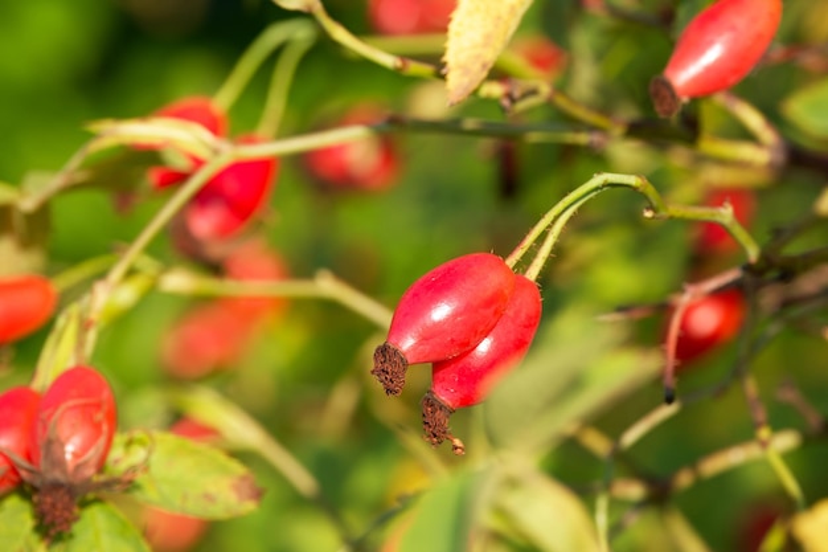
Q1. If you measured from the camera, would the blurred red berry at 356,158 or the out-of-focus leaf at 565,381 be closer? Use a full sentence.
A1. Of the blurred red berry at 356,158 and the out-of-focus leaf at 565,381, the shallower in depth is the out-of-focus leaf.

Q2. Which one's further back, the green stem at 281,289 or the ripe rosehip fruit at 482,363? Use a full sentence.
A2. Of the green stem at 281,289 and the ripe rosehip fruit at 482,363, the more distant from the viewpoint is the green stem.

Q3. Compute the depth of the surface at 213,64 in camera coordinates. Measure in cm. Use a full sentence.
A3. Relative to the camera, the surface at 213,64 sits at a depth of 53.0 cm.

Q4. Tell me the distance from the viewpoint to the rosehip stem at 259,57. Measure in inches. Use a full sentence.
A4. The camera is separated from the rosehip stem at 259,57 by 12.2 in.

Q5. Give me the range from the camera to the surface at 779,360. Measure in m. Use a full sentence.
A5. The camera sees the surface at 779,360 at a depth of 0.366 m.

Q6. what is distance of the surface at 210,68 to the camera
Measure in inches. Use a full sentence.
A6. The surface at 210,68 has a depth from the camera of 20.8 in.

